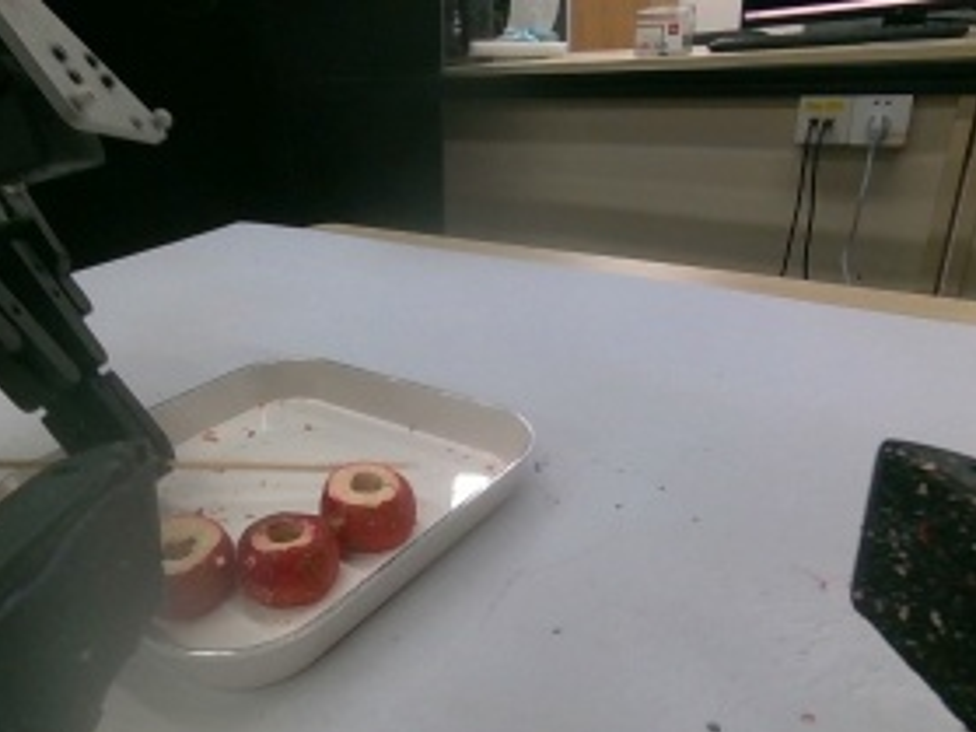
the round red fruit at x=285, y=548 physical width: 2.7 cm
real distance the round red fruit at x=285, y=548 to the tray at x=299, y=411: 12.9 cm
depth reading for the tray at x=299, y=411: 33.1 cm
